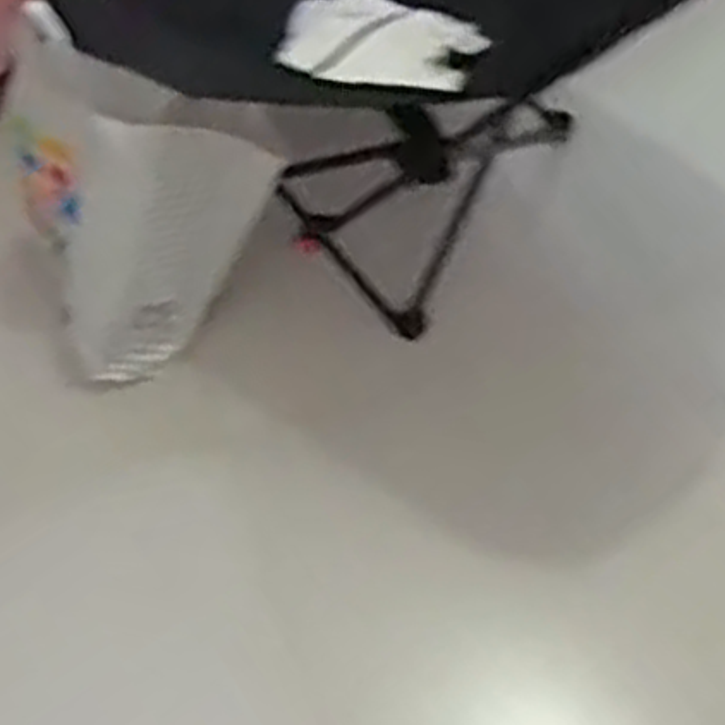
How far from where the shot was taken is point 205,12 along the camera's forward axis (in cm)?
161.8

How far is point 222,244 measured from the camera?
1.608 metres

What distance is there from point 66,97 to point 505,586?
82.0cm

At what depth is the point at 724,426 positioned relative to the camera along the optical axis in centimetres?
168.9

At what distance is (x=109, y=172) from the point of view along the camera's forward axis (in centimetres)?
150.2

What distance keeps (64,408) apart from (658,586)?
78.8cm

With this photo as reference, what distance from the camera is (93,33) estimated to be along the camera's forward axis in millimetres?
1600

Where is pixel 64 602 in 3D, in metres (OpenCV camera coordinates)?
(-0.393, 0.314, 1.778)

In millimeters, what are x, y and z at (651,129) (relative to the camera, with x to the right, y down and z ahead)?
(362, -292, 1676)

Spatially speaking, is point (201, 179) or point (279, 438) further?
point (279, 438)

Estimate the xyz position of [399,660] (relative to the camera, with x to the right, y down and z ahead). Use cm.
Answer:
(4.6, 38.0, 175.6)

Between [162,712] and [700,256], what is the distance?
90.9cm

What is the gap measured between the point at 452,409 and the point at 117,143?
22.31 inches

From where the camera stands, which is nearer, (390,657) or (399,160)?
(399,160)

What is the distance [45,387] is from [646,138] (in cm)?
83.6

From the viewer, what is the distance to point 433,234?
170.7cm

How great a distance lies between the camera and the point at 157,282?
1.614 metres

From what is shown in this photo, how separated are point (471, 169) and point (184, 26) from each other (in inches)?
15.62

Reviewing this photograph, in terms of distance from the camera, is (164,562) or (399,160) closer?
(399,160)

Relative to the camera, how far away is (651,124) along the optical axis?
1677 mm

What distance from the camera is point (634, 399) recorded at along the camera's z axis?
171.5 cm
